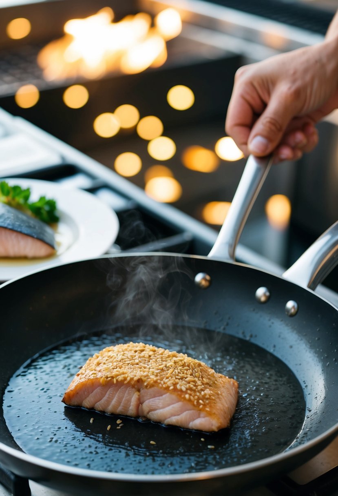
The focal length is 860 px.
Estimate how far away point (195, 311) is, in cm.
73.6
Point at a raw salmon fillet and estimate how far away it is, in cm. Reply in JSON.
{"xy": [154, 387], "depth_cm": 62.5}
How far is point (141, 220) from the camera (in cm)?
85.6
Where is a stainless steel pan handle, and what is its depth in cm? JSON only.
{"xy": [240, 208], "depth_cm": 72.4}
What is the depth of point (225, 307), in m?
0.733
